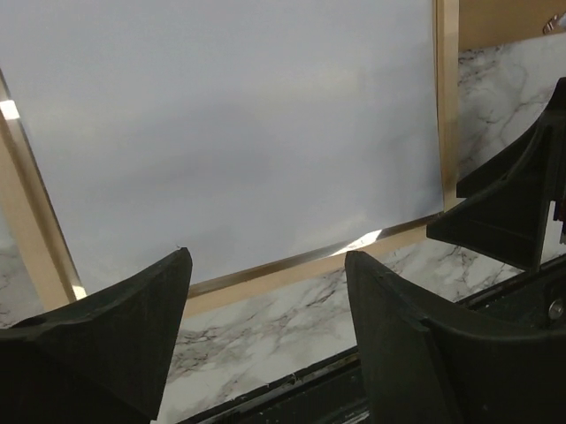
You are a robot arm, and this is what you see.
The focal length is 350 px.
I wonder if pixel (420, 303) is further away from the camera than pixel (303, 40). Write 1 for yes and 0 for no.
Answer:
0
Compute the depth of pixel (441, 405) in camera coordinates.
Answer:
roughly 6.7 centimeters
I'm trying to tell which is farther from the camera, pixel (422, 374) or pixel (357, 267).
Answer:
pixel (357, 267)
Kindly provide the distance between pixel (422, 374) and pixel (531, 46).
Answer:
roughly 38.2 centimeters
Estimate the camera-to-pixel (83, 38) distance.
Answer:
roughly 20.6 centimeters
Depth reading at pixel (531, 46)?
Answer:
roughly 32.8 centimeters
